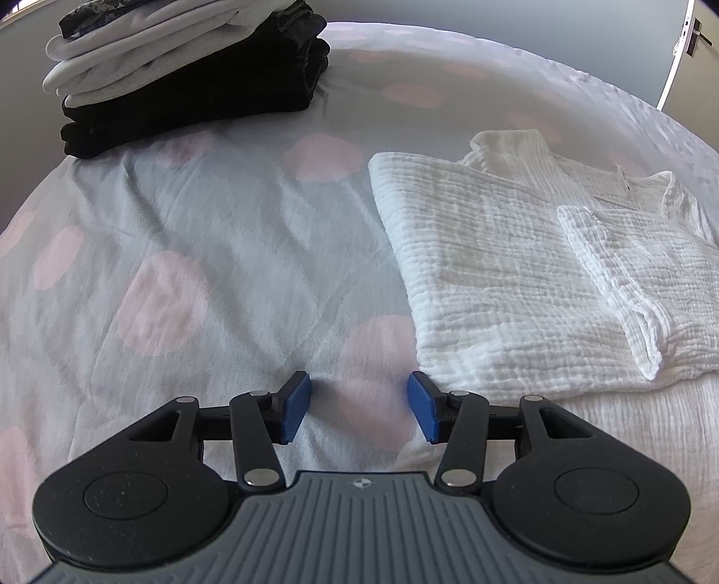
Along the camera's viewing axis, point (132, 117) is twenty-six centimetres out.
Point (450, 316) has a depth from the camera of sixteen centimetres.
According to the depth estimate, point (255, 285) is nineteen centimetres from the camera.
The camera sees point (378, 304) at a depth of eighteen centimetres.
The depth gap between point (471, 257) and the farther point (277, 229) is three centimetres.
